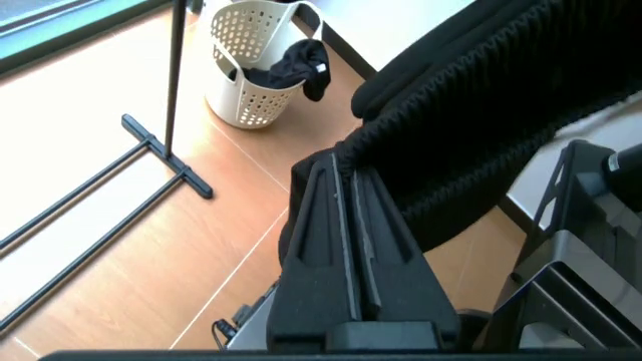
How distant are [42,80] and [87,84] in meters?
0.125

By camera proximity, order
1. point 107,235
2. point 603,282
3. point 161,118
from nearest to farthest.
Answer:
point 603,282 → point 107,235 → point 161,118

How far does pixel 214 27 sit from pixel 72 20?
509mm

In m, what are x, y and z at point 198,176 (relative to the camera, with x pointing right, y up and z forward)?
(-0.422, 0.020, 1.138)

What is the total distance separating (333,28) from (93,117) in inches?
43.00

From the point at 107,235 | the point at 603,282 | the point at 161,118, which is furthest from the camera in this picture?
the point at 161,118

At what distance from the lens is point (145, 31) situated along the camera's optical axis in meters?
1.305

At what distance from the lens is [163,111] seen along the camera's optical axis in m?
1.199

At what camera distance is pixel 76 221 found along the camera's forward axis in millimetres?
960

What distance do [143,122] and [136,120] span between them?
30mm

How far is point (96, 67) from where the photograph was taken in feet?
3.827

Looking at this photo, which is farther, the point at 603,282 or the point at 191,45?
the point at 191,45

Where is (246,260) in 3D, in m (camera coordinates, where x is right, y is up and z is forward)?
(-0.253, -0.269, 1.134)

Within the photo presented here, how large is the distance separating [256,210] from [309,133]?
0.437 m

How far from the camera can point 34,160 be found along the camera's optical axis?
976 millimetres

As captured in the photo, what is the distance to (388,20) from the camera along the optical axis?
4.670 ft

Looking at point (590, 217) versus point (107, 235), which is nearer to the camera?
point (590, 217)

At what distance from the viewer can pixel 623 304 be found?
38.2 centimetres

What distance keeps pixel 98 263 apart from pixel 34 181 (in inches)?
12.29

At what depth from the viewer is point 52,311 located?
0.865 metres

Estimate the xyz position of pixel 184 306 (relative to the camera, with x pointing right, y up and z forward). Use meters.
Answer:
(-0.416, -0.381, 1.000)

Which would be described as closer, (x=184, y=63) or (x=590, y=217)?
(x=590, y=217)

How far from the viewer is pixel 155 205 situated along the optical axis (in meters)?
1.069
